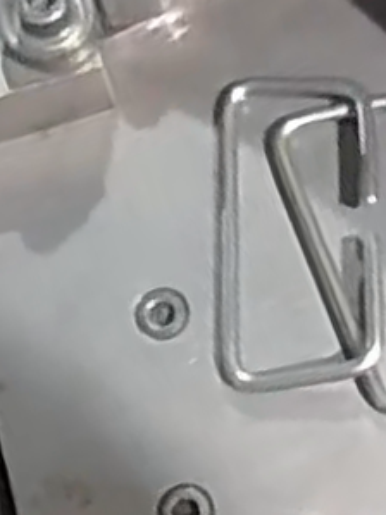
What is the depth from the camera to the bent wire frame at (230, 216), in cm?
36.5
